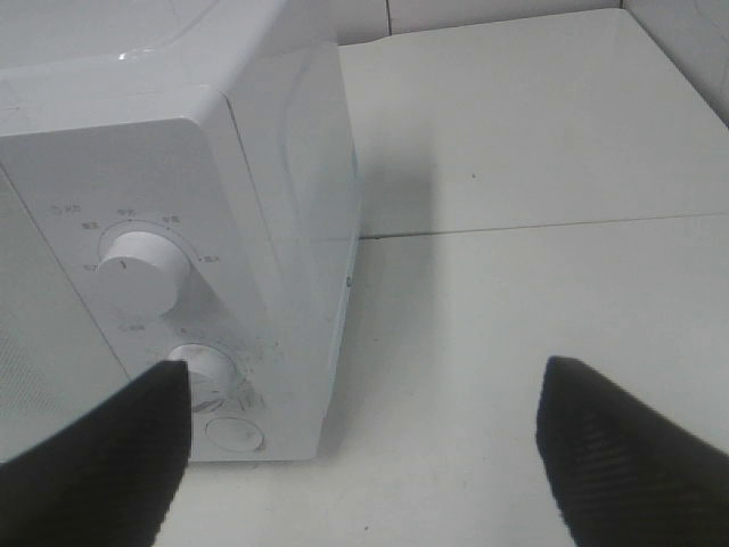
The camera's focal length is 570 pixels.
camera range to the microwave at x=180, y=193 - 9 inches
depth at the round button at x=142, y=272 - 10 inches
